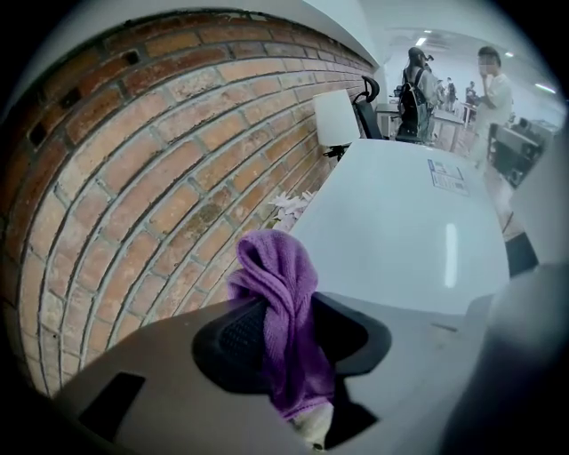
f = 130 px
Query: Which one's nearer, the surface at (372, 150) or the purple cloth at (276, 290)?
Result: The purple cloth at (276, 290) is nearer the lens.
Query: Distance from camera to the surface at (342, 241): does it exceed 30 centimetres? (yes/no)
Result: no
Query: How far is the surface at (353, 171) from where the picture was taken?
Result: I'd estimate 21.6 centimetres.
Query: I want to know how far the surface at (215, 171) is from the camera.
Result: It's roughly 25.2 centimetres from the lens.
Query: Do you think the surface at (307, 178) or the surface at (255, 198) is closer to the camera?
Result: It's the surface at (255, 198).
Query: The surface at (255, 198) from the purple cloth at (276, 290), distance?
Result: I'd say 30.6 centimetres.
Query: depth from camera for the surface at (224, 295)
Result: About 35.0 centimetres from the camera.
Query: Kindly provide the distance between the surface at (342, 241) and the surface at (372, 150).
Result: I get 23.5 centimetres.
